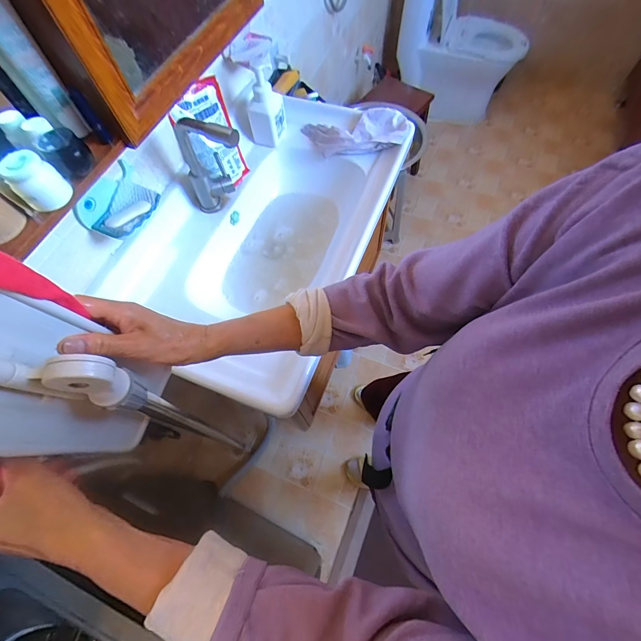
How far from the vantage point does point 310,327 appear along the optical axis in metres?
0.37

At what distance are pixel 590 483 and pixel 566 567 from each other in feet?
0.15

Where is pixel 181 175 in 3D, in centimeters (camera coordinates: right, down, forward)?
(-32.2, -33.6, 76.1)

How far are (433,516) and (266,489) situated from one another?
1.15m

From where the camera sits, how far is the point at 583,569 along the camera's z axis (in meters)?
0.17

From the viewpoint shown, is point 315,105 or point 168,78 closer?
point 168,78

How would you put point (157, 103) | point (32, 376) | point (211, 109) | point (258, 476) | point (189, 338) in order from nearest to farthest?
1. point (32, 376)
2. point (189, 338)
3. point (157, 103)
4. point (211, 109)
5. point (258, 476)

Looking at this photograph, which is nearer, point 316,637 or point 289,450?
point 316,637

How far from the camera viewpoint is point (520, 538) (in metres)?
0.20

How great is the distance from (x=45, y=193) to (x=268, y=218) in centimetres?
51.7

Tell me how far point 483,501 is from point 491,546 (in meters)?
0.03

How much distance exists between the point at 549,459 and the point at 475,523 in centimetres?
6.5

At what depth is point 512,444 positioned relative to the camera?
0.738 feet

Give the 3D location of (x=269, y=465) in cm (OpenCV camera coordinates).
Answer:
(-20.2, 57.1, 129.6)

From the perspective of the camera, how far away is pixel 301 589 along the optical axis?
269 mm

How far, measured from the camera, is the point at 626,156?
21.7 cm

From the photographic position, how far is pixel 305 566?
3.647 feet

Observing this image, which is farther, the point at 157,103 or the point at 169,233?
the point at 169,233

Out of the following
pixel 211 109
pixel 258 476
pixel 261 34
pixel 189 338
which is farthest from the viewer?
pixel 258 476

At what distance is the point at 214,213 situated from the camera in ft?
2.65

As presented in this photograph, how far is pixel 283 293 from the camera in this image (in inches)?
30.89

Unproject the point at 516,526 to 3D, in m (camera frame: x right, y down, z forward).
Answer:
(0.121, 0.128, 0.204)

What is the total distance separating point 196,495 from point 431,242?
5.062ft
